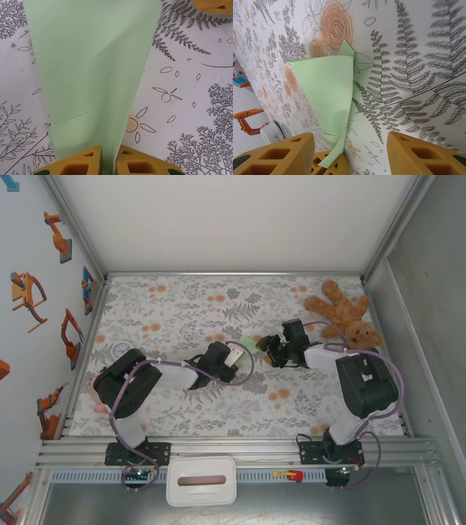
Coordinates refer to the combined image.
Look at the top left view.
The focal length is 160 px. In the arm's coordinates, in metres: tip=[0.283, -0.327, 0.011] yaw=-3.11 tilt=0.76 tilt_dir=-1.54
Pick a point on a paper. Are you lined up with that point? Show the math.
Paper: pixel (94, 59)
Going straight down, the gripper lands at: (108, 153)
Offset right in the image ≈ -0.009 m
Offset up in the image ≈ 0.063 m
Image right, in the arm's axes = (cos(yaw), sin(yaw)) = (cos(-3.11), sin(-3.11)) = (-1.000, -0.032)
Image up, in the arm's axes = (-sin(yaw), cos(yaw)) = (0.032, -1.000)
Move = offset right * image right + offset up * image up = -0.009 * (-1.000, -0.032) + 0.063 * (0.032, -1.000) = (0.011, -0.063) m
New position = tip + move = (0.283, -0.327) + (0.011, -0.063) = (0.294, -0.390) m
Distance to move = sqrt(0.011^2 + (-0.063)^2) = 0.064 m
Lined up (within 0.02 m)? 0.064 >= 0.02, so no
